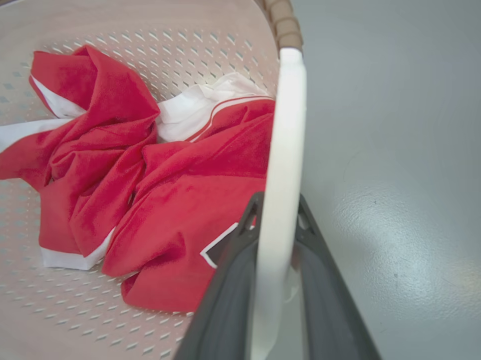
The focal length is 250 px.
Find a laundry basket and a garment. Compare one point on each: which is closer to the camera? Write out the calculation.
Laundry basket: at (32, 311), depth: about 16.4 cm
Garment: at (74, 154), depth: about 19.5 cm
Depths: 16.4 < 19.5
Closer: laundry basket
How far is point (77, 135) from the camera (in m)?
0.201
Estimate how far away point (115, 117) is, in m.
0.206
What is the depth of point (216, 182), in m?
0.175
